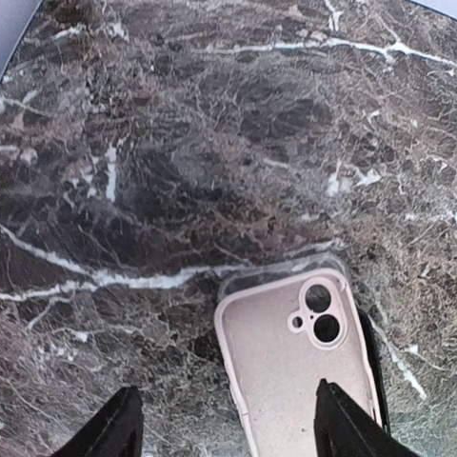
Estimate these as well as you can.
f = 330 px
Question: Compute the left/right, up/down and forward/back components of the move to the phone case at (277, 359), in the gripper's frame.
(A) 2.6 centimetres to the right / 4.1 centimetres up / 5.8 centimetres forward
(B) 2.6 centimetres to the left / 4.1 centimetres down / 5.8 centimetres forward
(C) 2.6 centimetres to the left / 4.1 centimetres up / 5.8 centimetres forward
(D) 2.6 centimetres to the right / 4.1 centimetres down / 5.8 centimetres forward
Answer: D

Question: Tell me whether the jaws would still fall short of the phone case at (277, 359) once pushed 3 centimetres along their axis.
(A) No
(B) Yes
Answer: B

